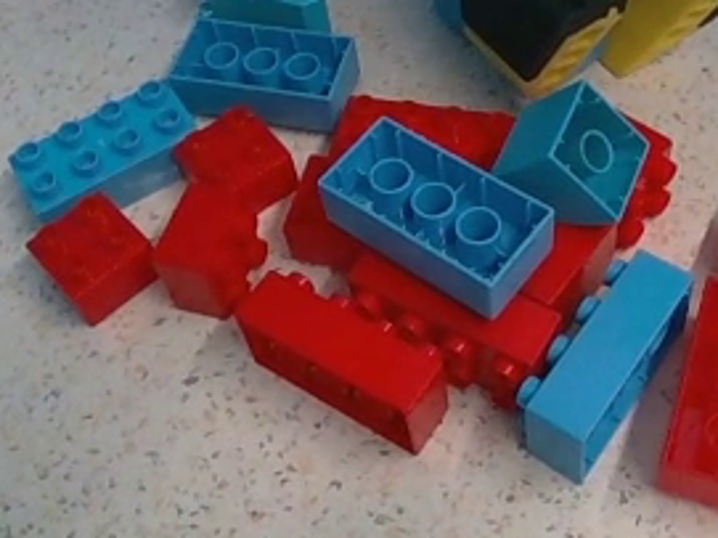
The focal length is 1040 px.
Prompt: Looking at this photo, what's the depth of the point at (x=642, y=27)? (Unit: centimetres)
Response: Around 36.4 cm.

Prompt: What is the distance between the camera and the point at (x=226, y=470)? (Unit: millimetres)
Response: Around 321 mm.

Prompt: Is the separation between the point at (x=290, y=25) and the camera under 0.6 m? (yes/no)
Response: Yes.

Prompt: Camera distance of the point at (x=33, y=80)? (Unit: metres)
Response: Around 0.423 m.

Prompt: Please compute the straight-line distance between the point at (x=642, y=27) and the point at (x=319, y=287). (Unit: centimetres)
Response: Around 14.9 cm.

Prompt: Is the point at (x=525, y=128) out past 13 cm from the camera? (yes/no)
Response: Yes.

